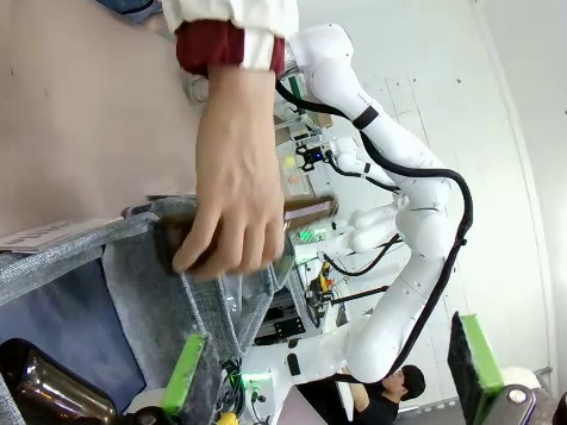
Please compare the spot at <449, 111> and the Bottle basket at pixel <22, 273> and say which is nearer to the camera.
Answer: Bottle basket at pixel <22, 273>
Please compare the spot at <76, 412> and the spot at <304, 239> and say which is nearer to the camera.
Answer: spot at <76, 412>
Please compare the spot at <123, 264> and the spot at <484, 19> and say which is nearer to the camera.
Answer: spot at <123, 264>
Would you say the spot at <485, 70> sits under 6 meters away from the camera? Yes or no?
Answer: Yes.
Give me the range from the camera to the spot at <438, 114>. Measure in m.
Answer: 3.43
